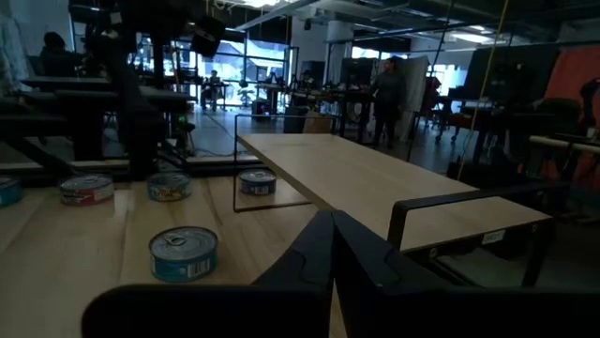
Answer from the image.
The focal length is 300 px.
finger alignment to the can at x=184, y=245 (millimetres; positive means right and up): -160, -169
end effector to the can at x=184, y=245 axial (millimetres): 232
